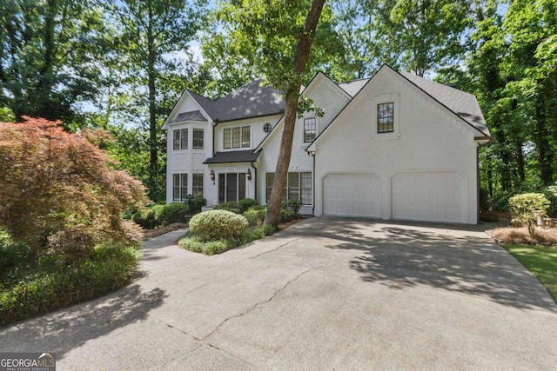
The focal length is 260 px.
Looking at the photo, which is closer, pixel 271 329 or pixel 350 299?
pixel 271 329

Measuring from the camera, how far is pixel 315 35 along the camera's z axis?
32.7 feet

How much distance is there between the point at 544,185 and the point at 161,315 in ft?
64.9

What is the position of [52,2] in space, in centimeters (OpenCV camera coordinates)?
(-1368, -1113, 1562)

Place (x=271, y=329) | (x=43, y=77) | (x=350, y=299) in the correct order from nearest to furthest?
1. (x=271, y=329)
2. (x=350, y=299)
3. (x=43, y=77)

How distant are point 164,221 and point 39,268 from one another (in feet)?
30.6

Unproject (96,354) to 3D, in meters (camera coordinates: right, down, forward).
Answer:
(-2.10, 1.94, 2.96)

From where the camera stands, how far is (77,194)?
192 inches

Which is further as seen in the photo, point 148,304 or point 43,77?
point 43,77

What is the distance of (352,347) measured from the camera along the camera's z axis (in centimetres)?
297

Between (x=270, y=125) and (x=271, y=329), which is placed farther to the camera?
(x=270, y=125)

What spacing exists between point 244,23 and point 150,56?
15.7m

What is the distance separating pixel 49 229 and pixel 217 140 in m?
13.6

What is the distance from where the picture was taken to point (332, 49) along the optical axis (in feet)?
35.1

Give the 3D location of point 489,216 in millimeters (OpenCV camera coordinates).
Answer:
(9947, 1477, 12148)

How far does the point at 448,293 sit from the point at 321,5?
34.7 feet

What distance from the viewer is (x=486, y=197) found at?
1383 cm

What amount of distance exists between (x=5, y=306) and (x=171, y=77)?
24.5 metres

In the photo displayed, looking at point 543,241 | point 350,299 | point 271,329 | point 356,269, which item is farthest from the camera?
point 543,241

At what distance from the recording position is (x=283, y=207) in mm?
13195

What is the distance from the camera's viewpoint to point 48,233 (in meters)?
5.57

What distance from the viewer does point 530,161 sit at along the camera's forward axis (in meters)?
18.9

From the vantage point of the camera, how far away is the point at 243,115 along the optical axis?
17109 millimetres
